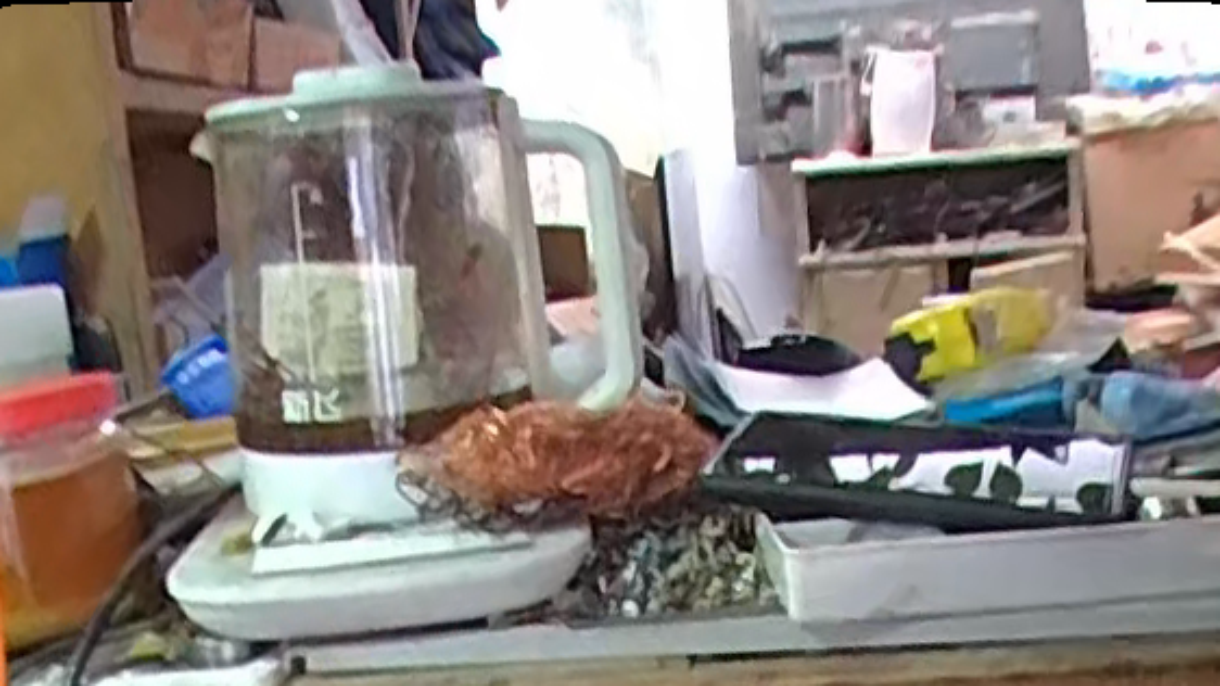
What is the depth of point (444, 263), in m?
0.53
